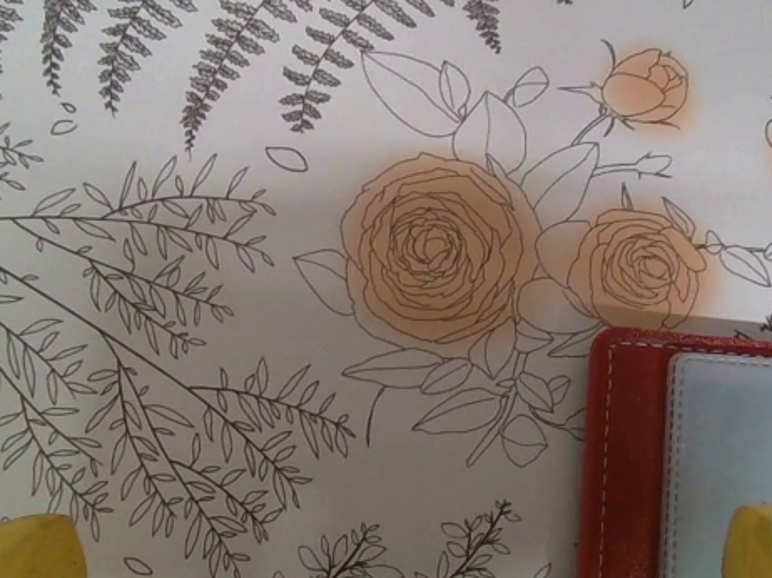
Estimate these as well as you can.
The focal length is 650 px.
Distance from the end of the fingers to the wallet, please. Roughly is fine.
66 millimeters
